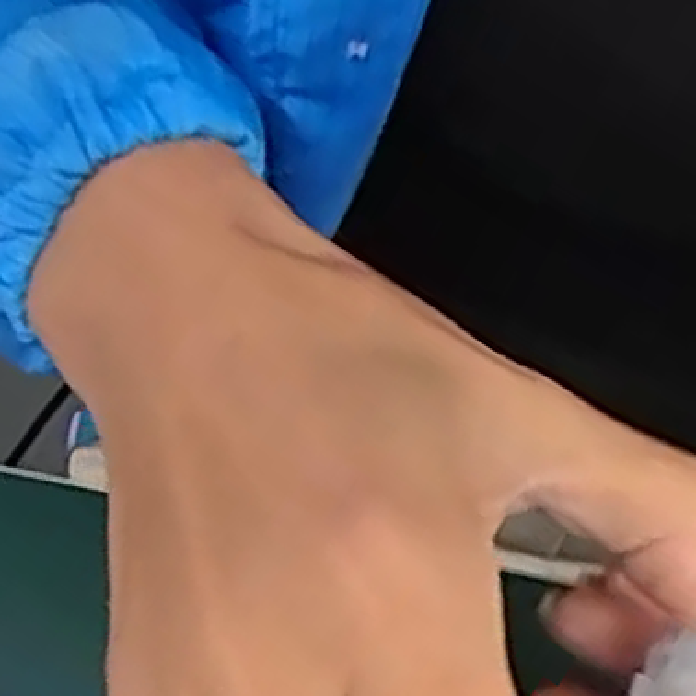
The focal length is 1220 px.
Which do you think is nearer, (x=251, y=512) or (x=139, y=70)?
(x=251, y=512)

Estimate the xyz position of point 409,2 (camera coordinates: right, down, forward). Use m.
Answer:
(0.011, -0.065, 0.231)

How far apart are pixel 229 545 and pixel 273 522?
0.01 metres

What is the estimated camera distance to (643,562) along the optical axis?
0.21 metres

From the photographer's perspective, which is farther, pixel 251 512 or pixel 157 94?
pixel 157 94

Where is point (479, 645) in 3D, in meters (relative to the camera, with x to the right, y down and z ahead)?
(0.018, 0.041, 0.171)

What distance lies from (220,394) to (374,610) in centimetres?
5.0

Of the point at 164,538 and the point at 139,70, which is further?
the point at 139,70

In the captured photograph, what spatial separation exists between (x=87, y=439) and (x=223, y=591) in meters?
0.34

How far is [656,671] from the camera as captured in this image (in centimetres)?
21.0

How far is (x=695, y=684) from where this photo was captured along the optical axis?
0.664 ft

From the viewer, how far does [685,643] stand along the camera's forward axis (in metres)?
0.21

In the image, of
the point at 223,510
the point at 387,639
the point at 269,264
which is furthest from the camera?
the point at 269,264

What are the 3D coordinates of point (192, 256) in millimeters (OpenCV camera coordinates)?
(-28, -16, 220)

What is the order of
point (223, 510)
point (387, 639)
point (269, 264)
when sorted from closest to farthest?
1. point (387, 639)
2. point (223, 510)
3. point (269, 264)

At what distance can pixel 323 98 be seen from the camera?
25.9cm

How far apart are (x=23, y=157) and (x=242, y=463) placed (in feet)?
0.27

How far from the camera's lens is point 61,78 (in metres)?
0.23

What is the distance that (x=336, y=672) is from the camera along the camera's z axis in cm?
17.0

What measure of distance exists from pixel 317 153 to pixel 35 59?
7.0cm

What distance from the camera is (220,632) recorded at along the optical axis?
183mm

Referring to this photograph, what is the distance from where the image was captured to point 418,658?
6.52 inches
